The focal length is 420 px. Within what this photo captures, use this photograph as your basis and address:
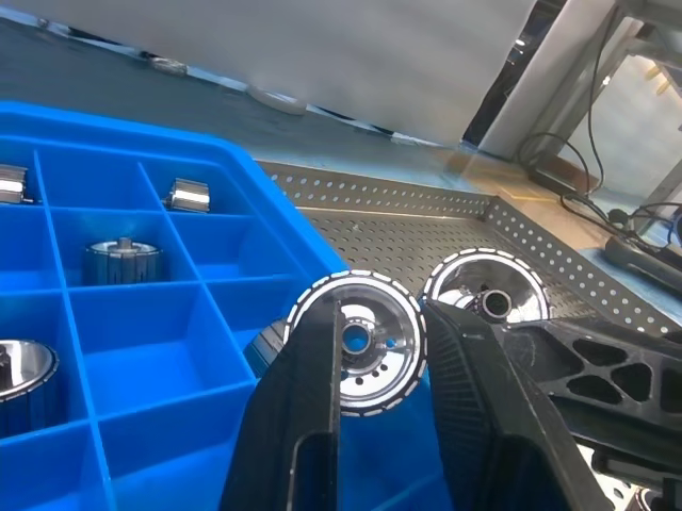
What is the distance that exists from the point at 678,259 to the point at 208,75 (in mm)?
819

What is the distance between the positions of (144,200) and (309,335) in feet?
0.610

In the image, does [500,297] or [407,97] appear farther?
[407,97]

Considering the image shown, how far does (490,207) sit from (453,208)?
0.080 metres

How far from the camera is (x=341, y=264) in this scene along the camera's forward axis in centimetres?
20.5

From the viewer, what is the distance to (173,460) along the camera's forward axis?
0.144 meters

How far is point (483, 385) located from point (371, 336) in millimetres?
45

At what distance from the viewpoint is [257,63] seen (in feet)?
1.908

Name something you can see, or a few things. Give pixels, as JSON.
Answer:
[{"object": "roller", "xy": [356, 342]}]

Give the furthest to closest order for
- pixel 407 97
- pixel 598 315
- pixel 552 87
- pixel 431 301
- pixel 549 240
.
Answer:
pixel 552 87 → pixel 407 97 → pixel 549 240 → pixel 598 315 → pixel 431 301

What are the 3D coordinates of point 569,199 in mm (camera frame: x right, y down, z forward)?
(542, -146, 989)

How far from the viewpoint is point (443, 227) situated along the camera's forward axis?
0.491 m

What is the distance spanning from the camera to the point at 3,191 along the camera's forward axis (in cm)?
18.3

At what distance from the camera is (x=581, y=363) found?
0.095 metres

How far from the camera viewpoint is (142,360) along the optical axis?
0.570 ft

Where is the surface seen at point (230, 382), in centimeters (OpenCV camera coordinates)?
(-4.2, 4.7, 15.9)

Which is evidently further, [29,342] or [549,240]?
[549,240]

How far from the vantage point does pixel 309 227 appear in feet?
0.740
